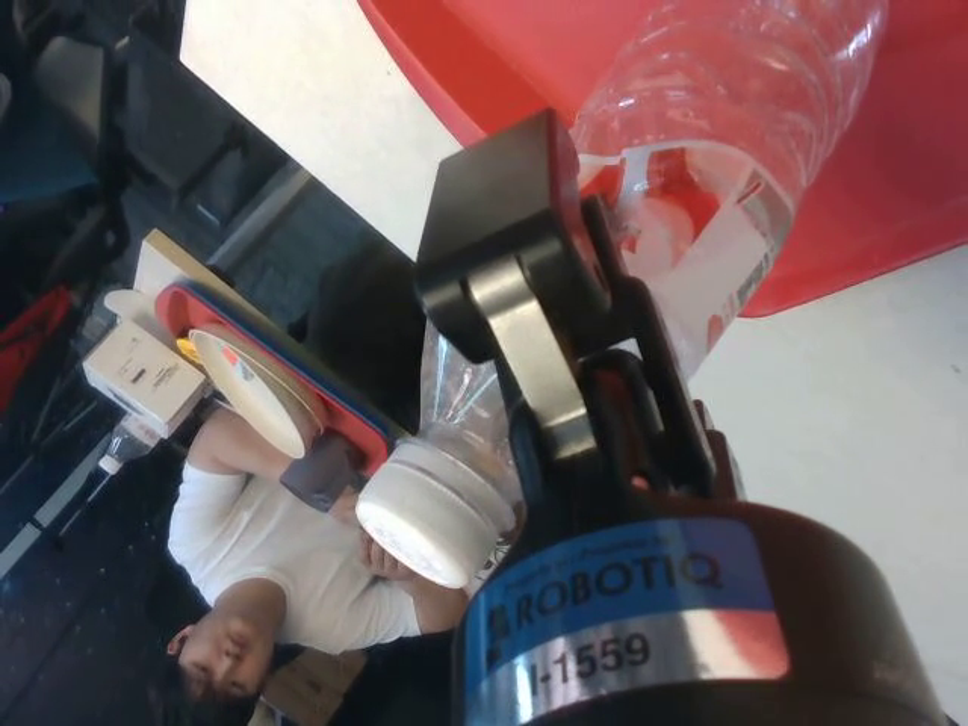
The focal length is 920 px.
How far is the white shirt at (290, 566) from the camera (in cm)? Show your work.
Physical span ≈ 53.8 cm
Opposite edges: (175, 507), (417, 633)
Apparent span = sqrt((417 - 175)^2 + (633 - 507)^2) = 273 px
Depth = focal length * physical span / apparent span = 920 * 53.8 / 273 = 181.3 cm
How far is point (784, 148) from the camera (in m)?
0.248
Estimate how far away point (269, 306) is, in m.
2.998
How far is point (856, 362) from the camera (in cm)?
44.3
